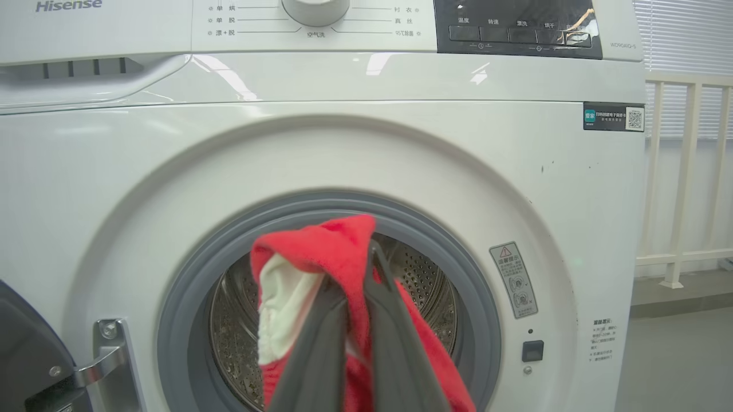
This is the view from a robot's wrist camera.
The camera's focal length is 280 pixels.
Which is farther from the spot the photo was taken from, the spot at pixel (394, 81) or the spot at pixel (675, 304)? spot at pixel (675, 304)
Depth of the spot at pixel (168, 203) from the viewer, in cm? 22.9
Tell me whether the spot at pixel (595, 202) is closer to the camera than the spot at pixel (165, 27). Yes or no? No
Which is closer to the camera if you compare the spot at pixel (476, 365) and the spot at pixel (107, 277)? spot at pixel (107, 277)
